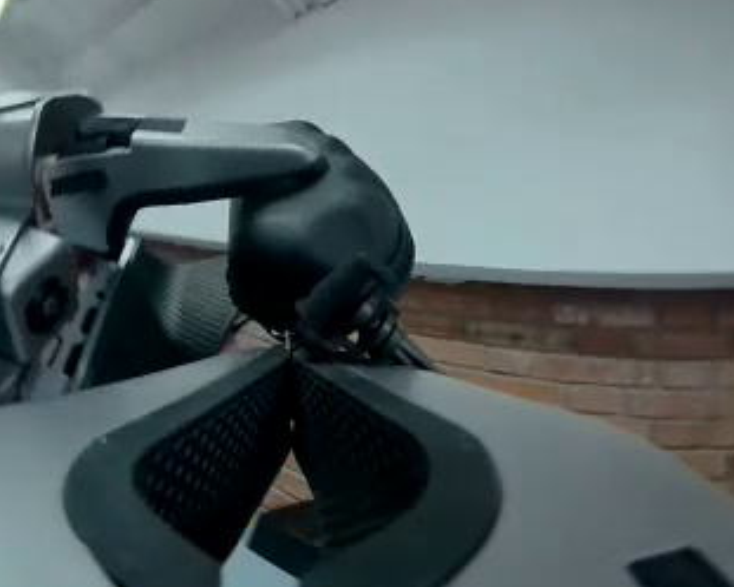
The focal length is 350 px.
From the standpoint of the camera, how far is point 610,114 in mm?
786

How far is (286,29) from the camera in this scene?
63.22 inches

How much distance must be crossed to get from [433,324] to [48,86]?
16.414 feet

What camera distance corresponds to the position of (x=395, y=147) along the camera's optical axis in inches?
41.00

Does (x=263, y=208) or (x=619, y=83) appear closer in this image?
(x=263, y=208)

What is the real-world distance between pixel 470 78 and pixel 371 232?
114.1cm

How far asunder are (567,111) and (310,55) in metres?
1.184

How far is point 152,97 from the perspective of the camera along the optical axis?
207.1 cm

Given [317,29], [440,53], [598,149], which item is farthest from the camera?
[317,29]

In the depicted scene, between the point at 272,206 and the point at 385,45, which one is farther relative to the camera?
the point at 385,45

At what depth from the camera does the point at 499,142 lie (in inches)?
35.57

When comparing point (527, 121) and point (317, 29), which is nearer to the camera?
point (527, 121)

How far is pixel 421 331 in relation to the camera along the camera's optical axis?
3.061 ft

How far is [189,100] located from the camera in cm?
176.7

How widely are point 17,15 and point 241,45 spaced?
9.901 ft

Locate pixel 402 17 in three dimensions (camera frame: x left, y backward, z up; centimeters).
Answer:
(-20.2, -123.8, 115.0)

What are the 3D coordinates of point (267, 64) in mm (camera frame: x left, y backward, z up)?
(491, -1535, 1170)

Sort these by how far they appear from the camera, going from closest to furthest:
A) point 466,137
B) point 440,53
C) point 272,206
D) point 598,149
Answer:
1. point 272,206
2. point 598,149
3. point 466,137
4. point 440,53

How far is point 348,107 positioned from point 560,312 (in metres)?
0.957

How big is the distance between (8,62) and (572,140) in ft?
17.496

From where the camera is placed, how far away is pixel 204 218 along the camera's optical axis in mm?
1323

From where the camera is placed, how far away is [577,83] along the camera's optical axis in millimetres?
846

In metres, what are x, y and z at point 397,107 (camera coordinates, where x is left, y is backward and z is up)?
(-0.122, -1.094, 0.612)
